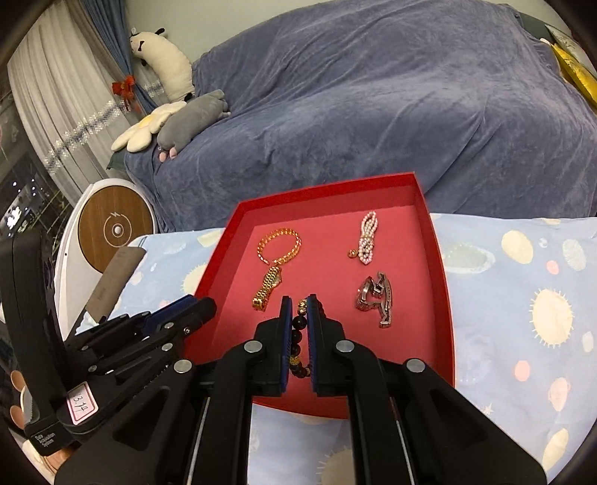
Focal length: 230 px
Checking point column 390, row 97 against point column 353, row 316, the one with less depth is point column 353, row 316.
From point column 353, row 316 to point column 168, row 200 it is 1094 mm.
Of point column 203, row 222 and point column 177, row 253, the more distant from the viewpoint is point column 203, row 222.
The camera is separated from point column 272, row 279 by 260 mm.
Measured from the camera, the closer of point column 168, row 200 and point column 177, row 240 is point column 177, row 240.
The direct distance between point column 203, row 222 and point column 177, row 240 works out to 649 mm.
